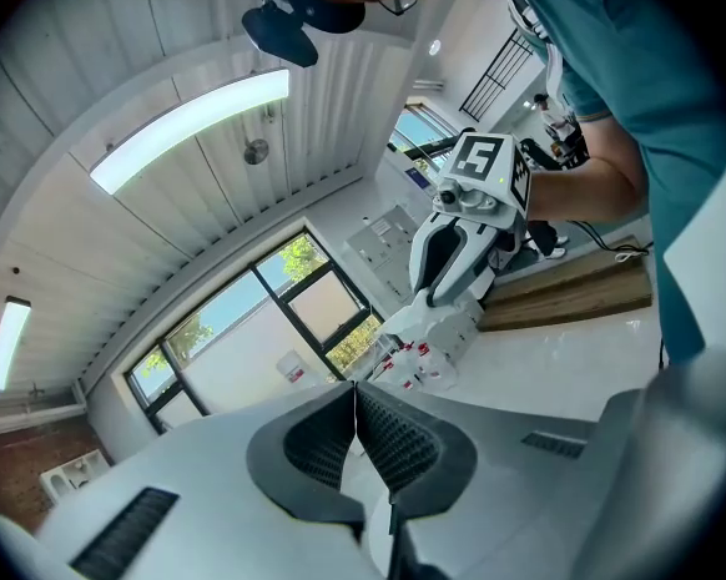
**How far away does the spot at pixel column 287, row 217 sit from the point where this was shot?**
2.50 metres

**How far away does the spot at pixel column 287, row 193 sit from the point where this was shot?**
2.43 metres

**How far away does the spot at pixel column 414, row 181 sit from the point where this was shot?**
3.37 metres

**How far away does the spot at pixel column 307, row 129 sit from the point where this was shot?**
1.68 metres

**How far away does the spot at pixel column 293, row 247 sit from the point where this was shot?**
2.82 metres

**How far away does the spot at pixel column 383, row 117 sit from the point where this was shot?**
1.98 metres

